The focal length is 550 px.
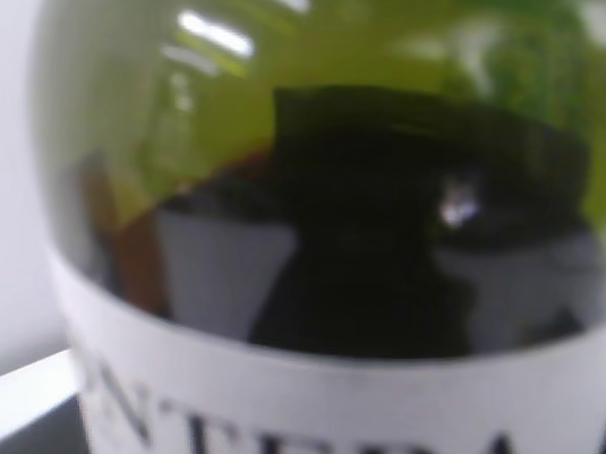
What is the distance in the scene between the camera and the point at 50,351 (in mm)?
263

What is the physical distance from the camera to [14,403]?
0.745 ft

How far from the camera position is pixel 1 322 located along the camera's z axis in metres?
0.246

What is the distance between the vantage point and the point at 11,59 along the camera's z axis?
20.8 cm

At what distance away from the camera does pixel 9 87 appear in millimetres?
211

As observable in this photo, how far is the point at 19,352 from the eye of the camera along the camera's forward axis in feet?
0.833

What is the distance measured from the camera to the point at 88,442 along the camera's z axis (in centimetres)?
7.4

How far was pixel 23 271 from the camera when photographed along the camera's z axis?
0.799ft

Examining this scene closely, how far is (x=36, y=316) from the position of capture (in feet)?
0.836
